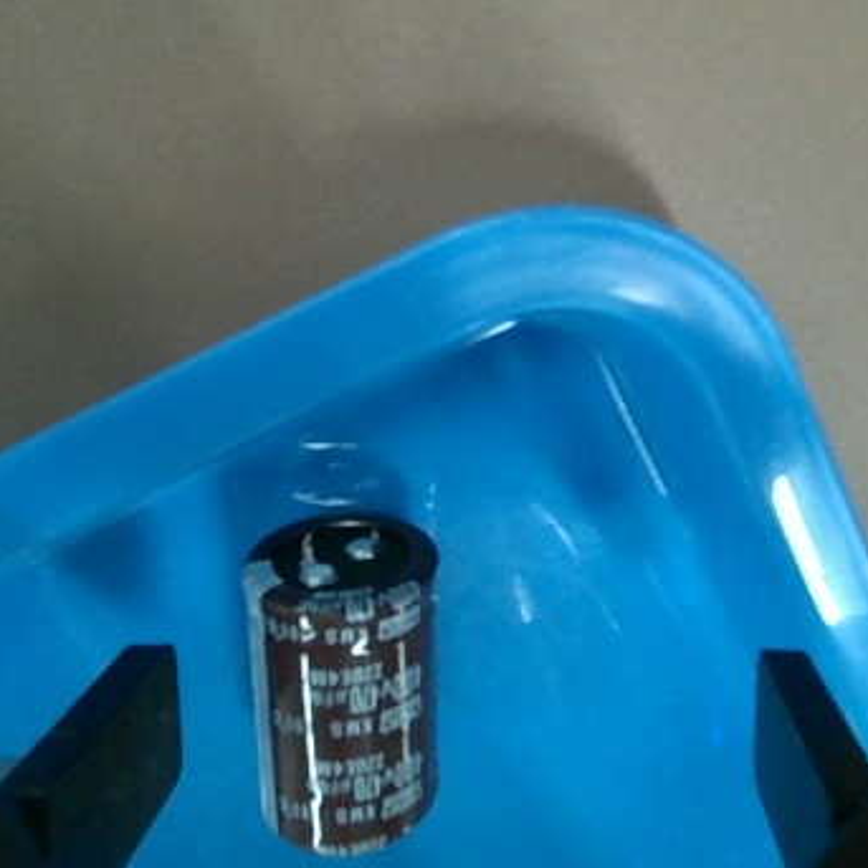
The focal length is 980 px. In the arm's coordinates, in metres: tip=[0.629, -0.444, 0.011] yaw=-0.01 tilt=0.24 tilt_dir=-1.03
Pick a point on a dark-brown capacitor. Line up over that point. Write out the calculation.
Dark-brown capacitor: pixel (347, 687)
Going straight down, the gripper lands at: (462, 650)
Offset right in the picture ≈ -0.018 m
Offset up in the picture ≈ 0.014 m, ignoring height (the point only appears below the landing spot because of the viewpoint)
Picture right, in the arm's axes = (cos(yaw), sin(yaw)) = (cos(-0.01), sin(-0.01)) = (1.000, -0.010)
Picture up, in the arm's axes = (-sin(yaw), cos(yaw)) = (0.010, 1.000)
Move = offset right * picture right + offset up * picture up = -0.018 * (1.000, -0.010) + 0.014 * (0.010, 1.000) = (-0.018, 0.014) m
Goal = tip + move = (0.629, -0.444) + (-0.018, 0.014) = (0.611, -0.430) m
Distance to move = sqrt((-0.018)^2 + 0.014^2) = 0.023 m
Lined up before the move (within 0.02 m)? 0.023 >= 0.02, so no
